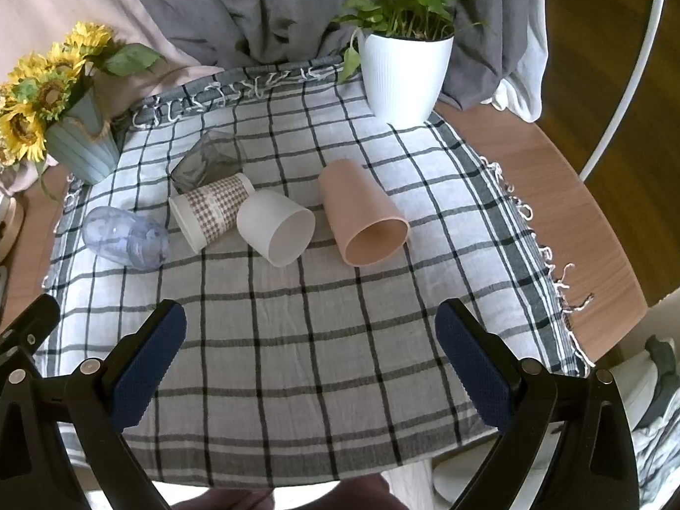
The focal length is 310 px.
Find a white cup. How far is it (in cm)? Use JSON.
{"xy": [279, 228], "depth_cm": 29.5}
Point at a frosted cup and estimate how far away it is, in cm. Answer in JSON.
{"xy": [367, 223], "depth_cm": 27.3}
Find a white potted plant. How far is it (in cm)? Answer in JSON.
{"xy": [403, 56], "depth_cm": 33.9}
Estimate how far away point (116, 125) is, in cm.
51.0
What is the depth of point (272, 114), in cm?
50.1
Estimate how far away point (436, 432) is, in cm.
21.2
